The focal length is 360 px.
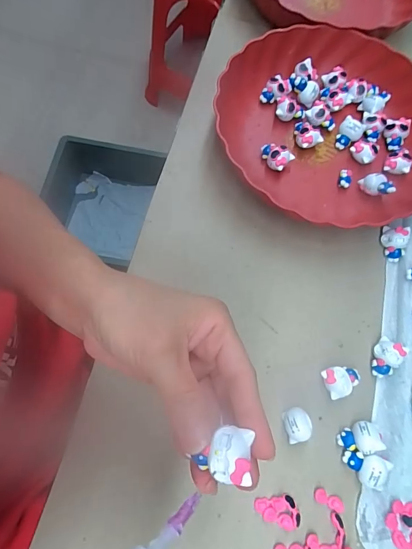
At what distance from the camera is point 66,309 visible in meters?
0.225

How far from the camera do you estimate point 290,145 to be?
1.324 ft

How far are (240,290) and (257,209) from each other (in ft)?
0.292

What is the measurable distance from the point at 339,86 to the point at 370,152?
9.7 cm

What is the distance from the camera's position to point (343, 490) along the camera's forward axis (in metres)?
0.300

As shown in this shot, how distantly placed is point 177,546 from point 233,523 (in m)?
0.046

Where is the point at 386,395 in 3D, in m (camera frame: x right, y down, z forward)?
(0.162, 0.108, 0.325)

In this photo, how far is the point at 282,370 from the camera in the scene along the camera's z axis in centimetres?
32.9

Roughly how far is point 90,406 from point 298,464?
0.180m

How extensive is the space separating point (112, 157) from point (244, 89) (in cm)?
75.4

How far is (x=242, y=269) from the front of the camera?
35.3cm

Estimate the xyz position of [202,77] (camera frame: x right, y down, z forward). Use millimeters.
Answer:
(-4, -232, 411)

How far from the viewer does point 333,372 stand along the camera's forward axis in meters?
0.313

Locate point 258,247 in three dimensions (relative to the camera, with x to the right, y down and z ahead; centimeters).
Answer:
(5.3, -2.7, 36.0)

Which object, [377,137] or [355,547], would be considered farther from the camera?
[377,137]

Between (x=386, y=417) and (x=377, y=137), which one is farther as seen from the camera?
(x=377, y=137)

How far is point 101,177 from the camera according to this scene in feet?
3.752

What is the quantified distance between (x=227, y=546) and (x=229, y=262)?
0.234 metres

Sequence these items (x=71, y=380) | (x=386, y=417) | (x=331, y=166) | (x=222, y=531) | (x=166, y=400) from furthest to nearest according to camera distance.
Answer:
1. (x=331, y=166)
2. (x=71, y=380)
3. (x=386, y=417)
4. (x=222, y=531)
5. (x=166, y=400)

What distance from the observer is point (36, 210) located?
0.287 m

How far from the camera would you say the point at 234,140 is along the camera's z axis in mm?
385

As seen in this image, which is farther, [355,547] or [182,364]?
[355,547]

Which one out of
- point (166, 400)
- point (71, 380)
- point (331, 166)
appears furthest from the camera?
point (331, 166)
